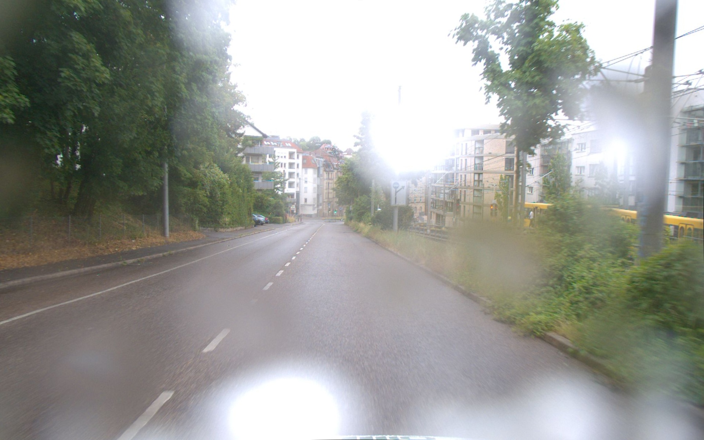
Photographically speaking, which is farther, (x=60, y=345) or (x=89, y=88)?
(x=89, y=88)

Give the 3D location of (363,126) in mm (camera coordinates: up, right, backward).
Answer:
(5928, 403, -40876)

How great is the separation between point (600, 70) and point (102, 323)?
10.5 meters

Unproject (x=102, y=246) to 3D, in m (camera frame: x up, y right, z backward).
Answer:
(-1.09, -9.52, -22.07)

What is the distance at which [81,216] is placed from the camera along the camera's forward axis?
23.5 meters

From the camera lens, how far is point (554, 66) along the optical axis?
11374mm

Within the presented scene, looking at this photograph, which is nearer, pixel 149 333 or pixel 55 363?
pixel 55 363

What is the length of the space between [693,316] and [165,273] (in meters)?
13.2

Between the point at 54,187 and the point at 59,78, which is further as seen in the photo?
the point at 54,187

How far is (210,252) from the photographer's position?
963 inches

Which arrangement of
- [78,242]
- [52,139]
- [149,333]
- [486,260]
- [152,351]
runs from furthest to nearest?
[78,242], [52,139], [486,260], [149,333], [152,351]

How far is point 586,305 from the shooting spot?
315 inches

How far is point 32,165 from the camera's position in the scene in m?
18.0

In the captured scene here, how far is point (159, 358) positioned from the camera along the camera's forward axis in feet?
20.7

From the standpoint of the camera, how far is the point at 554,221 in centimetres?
1048

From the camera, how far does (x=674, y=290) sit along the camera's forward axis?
6.11m

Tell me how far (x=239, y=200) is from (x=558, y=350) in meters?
46.4

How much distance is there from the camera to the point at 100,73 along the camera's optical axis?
13.8 m

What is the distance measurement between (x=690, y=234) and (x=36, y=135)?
1746cm

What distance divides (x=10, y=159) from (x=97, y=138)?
555cm

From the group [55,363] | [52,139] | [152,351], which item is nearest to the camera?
[55,363]

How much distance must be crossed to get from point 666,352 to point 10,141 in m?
15.3

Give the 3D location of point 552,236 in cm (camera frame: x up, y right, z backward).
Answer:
(-33, 334, -1016)
